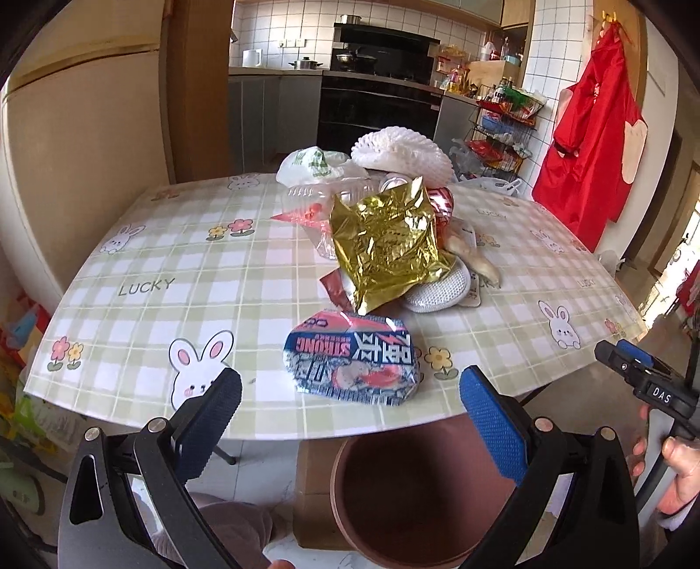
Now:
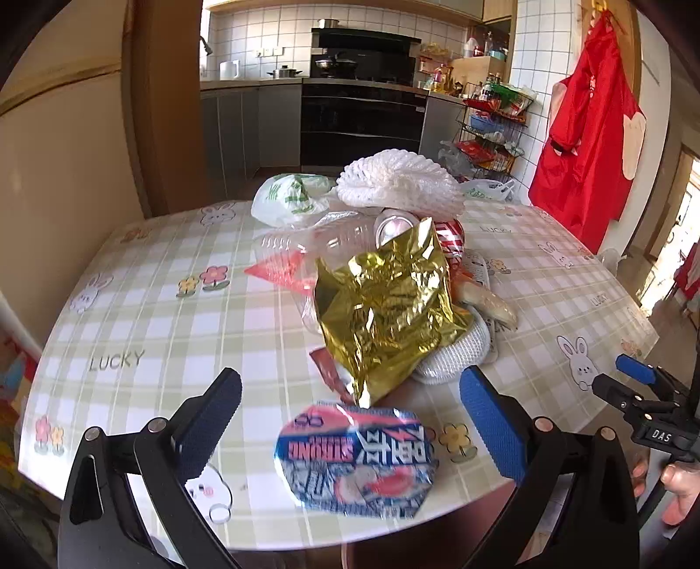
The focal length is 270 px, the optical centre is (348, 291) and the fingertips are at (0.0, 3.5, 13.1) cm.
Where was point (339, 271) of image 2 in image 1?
[349, 206]
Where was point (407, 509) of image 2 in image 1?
[393, 398]
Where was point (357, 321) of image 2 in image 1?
[360, 245]
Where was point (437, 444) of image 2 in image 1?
[422, 361]
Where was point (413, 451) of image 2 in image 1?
[400, 353]
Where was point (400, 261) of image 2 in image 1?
[396, 206]
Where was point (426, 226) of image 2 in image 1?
[417, 182]
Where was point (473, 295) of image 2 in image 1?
[458, 247]
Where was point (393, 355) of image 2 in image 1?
[388, 279]
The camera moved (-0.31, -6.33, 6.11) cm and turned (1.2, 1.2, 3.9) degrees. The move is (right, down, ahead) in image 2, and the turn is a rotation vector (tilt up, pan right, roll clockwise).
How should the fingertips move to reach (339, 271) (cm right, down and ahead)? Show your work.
Match in image 1: (349, 206)
Lens distortion: small
Corrected for the turn = (349, 206) rotated by (-1.2, -1.2, -3.9) degrees = (338, 212)
Disparity in y = 212 − 271 = -59 px
Pixels from centre = 212 − 291 = -79 px
Depth = (focal length × move down − pixels from centre × move ahead) ÷ disparity = (270 × (-6.33) − (-79) × 6.11) ÷ (-59) = (-1709.1 − (-482.69)) ÷ (-59) = -1226.41 ÷ (-59) = 20.8 cm
Right of the camera = (x − centre x) × depth ÷ focal length = (339 − 348) × 20.8 ÷ 270 = -0.7 cm
Down from the camera = (y − centre y) × depth ÷ focal length = (271 − 291) × 20.8 ÷ 270 = -1.5 cm
From the fingertips = (right, down, depth) − fingertips = (-0.7, -1.5, 20.8) − (0.0, 3.5, 13.1) = (-0.7, -5.0, 7.7) cm
Would the fingertips close on that exact spot? no
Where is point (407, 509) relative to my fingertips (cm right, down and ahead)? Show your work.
Match in image 1: (393, 398)
Lens distortion: too large to triangulate
Depth ≈ 13.7 cm
Right of the camera ≈ 4.1 cm
Down from the camera ≈ 15.1 cm
From the fingertips = (right, down, depth) − fingertips = (4.1, 15.1, 13.7) − (0.0, 3.5, 13.1) = (4.1, 11.6, 0.6) cm
Would the fingertips close on that exact spot? no
